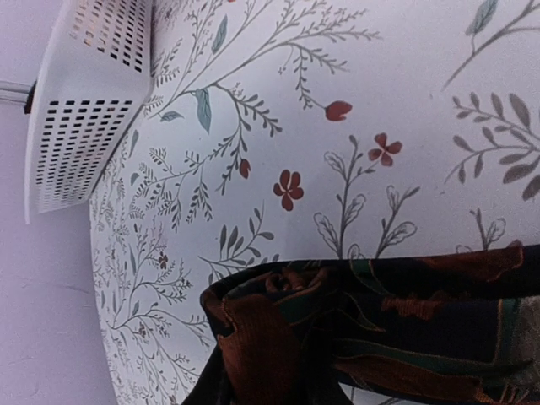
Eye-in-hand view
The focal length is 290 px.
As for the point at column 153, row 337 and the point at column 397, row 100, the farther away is the point at column 153, row 337.
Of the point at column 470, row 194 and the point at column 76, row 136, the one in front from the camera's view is the point at column 470, row 194.
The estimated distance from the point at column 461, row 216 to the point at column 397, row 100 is 4.6 centimetres.
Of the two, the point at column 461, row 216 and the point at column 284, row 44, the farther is the point at column 284, row 44.
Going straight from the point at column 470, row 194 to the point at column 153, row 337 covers 24.8 centimetres.
